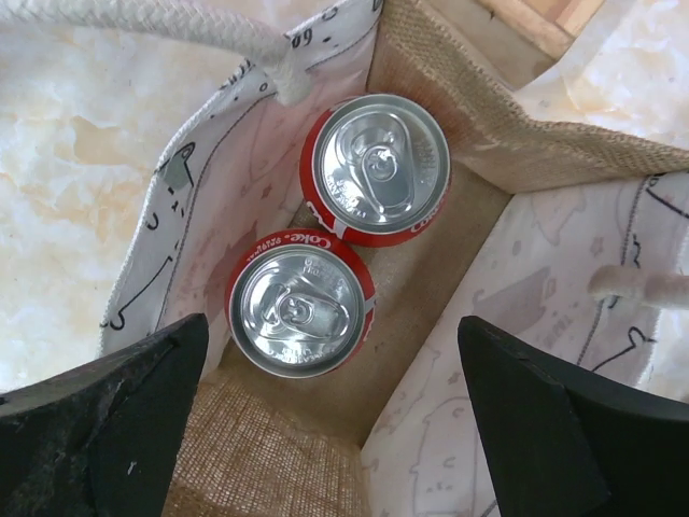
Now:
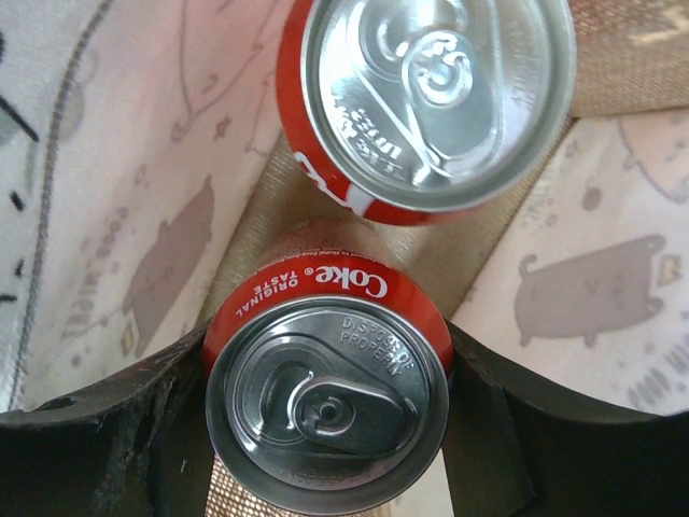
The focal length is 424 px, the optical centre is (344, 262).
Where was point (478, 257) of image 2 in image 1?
[445, 293]
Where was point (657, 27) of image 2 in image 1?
[485, 142]
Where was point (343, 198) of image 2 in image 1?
[331, 227]
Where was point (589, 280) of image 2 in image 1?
[511, 302]
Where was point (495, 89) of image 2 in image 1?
[409, 173]
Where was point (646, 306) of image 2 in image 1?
[538, 312]
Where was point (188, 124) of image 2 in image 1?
[249, 187]
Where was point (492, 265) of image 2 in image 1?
[455, 299]
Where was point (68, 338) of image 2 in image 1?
[179, 299]
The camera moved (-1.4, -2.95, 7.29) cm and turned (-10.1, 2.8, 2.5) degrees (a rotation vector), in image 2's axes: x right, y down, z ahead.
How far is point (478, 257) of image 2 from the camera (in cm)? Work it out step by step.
In image 1: (445, 293)
Lens distortion: small
Corrected for the turn = (445, 293) rotated by (10.1, -2.8, -2.5) degrees = (423, 214)
Disparity in x = 423 - 478 = -55 px
Pixels from centre = 423 - 344 = 79 px
Depth = (focal length * move right - pixels from centre * move ahead) / disparity = (424 * (-1.4) - 79 * 7.29) / (-55) = (-593.6 - 575.91) / (-55) = -1169.51 / (-55) = 21.3 cm
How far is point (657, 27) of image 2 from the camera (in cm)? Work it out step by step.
In image 1: (485, 142)
Lens distortion: small
Corrected for the turn = (485, 142) rotated by (10.1, -2.8, -2.5) degrees = (464, 53)
Disparity in x = 464 - 657 = -193 px
Pixels from centre = 464 - 344 = 120 px
Depth = (focal length * move right - pixels from centre * move ahead) / disparity = (424 * (-1.4) - 120 * 7.29) / (-193) = (-593.6 - 874.8) / (-193) = -1468.4 / (-193) = 7.6 cm
